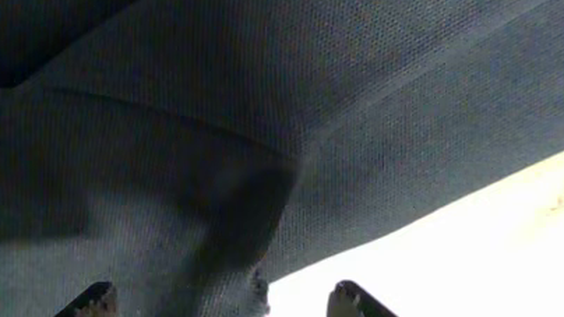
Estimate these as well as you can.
Q1. Where along the depth axis is the spot at (39, 273), counting from the camera, in mm?
A1. 105 millimeters

Q2. closer to camera: the spot at (408, 14) or the spot at (476, 261)?
A2. the spot at (408, 14)

Q3. Of the spot at (152, 115) and the spot at (386, 260), which lies nearer to the camera?
A3. the spot at (152, 115)

Q4. Now find how far the spot at (494, 183) is from the spot at (39, 273). Answer in mm.
A4. 130 millimeters

